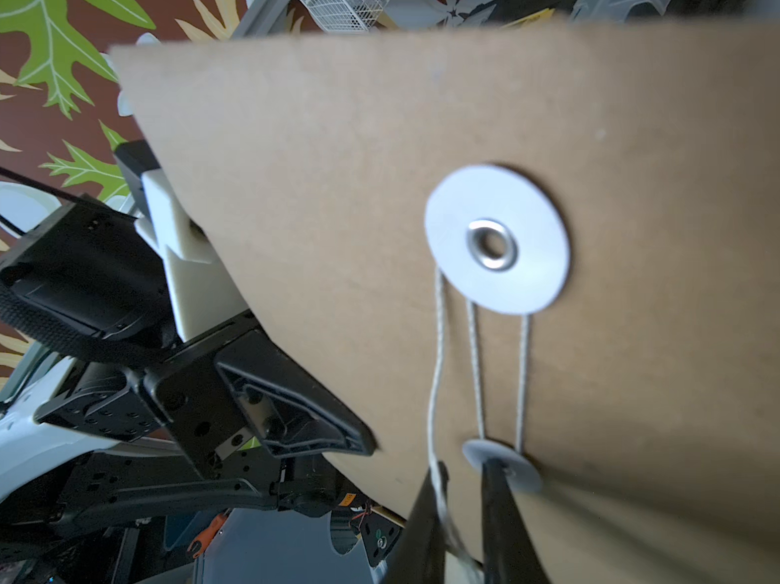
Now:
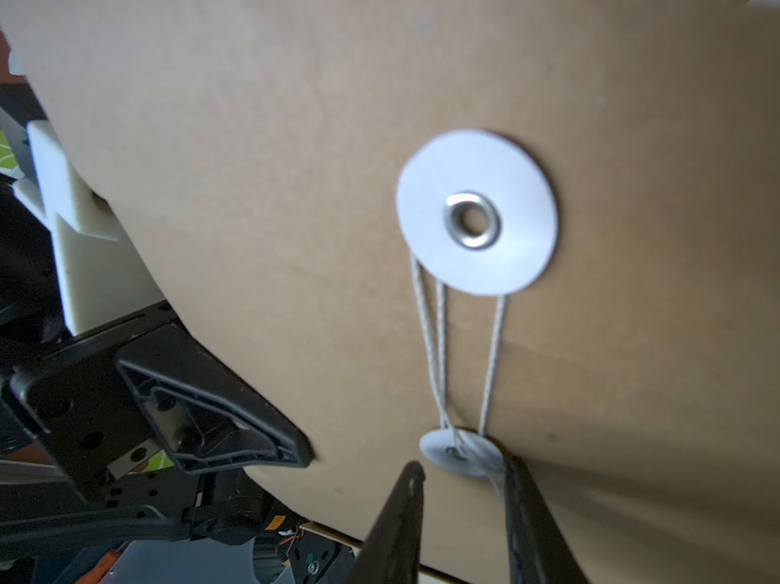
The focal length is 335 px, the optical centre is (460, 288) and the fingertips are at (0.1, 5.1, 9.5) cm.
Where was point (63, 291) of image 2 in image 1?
[174, 305]
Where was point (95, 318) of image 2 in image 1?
[198, 327]
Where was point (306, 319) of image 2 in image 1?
[362, 327]
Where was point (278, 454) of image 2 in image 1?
[346, 443]
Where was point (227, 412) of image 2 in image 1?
[303, 406]
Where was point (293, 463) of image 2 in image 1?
[359, 452]
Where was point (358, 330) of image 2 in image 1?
[405, 337]
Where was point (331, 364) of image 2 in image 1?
[385, 367]
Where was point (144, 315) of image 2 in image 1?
[234, 323]
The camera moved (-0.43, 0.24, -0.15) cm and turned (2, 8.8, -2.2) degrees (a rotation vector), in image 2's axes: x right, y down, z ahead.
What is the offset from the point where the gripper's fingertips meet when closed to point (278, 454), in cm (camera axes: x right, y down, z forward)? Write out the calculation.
Match in image 1: (346, 443)
Lens distortion: small
Without the rotation = (346, 443) rotated by (-2, -8.8, 2.2) degrees = (275, 463)
Shift in y = 463 - 454 = 9 px, too small to triangulate
Depth by eye ~ 12.9 cm
Right of the camera ~ -7.0 cm
Down from the camera ~ 6.0 cm
Offset = (right, down, depth) - fingertips = (-7.0, 6.0, 12.9) - (0.1, 5.1, 9.5) = (-7.1, 0.9, 3.4) cm
Would closing now pinch that exact spot? no
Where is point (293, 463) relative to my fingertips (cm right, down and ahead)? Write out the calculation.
Match in image 1: (359, 452)
Lens distortion: small, but non-square pixels can throw off triangulation
Depth by eye ~ 12.8 cm
Right of the camera ~ -6.4 cm
Down from the camera ~ 6.3 cm
Offset = (right, down, depth) - fingertips = (-6.4, 6.3, 12.8) - (0.1, 5.1, 9.5) = (-6.5, 1.2, 3.3) cm
Would closing now pinch that exact spot? no
